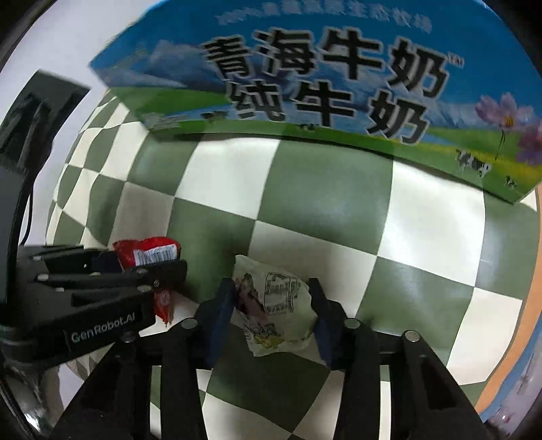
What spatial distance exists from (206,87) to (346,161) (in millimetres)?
114

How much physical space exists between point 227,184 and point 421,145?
14.9 cm

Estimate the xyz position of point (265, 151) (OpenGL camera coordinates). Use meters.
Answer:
(-0.001, 0.060, -0.158)

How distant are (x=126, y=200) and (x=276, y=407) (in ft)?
0.822

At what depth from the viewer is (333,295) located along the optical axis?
0.430ft

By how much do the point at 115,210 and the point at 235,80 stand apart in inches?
7.75

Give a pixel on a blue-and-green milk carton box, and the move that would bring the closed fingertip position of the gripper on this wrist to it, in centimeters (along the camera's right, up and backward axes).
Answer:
[305,85], offset (2.0, 11.8, 3.2)

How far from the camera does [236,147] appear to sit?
6.51 inches

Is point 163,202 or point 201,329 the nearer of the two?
point 201,329

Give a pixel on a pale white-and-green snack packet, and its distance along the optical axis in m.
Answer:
(278, 305), 0.108 m

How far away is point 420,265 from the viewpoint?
116mm

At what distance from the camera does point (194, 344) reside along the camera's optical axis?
0.069m

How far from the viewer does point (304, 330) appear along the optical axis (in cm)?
10.3

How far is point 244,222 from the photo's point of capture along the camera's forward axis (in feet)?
0.502

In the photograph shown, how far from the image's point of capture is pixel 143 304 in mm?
90

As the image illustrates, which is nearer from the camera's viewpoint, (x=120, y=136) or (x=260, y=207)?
(x=260, y=207)

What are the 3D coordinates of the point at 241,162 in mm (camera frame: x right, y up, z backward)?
(-21, 53, -161)

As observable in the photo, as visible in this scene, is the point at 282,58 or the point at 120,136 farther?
the point at 120,136

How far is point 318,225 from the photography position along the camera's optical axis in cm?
13.9
